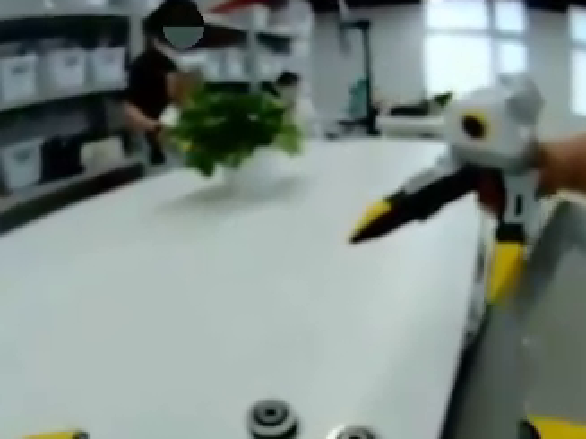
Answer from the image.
The green potted plant at (224, 133) has a width of 28.9 cm.
